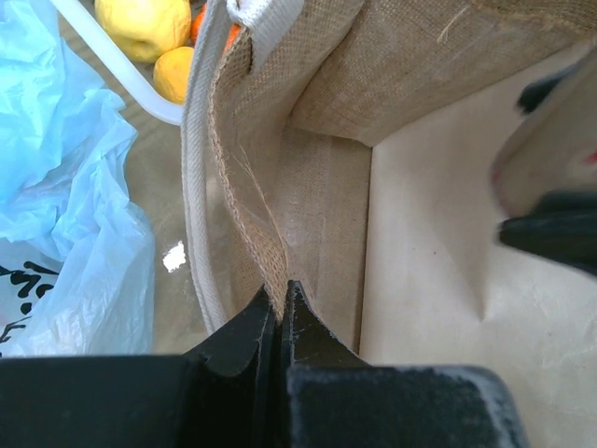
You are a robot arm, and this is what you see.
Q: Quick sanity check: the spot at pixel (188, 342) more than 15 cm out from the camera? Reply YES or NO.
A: YES
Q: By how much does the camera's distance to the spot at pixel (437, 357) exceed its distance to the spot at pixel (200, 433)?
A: It's 19.2 cm deeper.
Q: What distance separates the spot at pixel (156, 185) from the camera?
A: 32.5 cm, roughly.
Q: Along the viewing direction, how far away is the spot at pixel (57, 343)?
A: 17.4 cm.
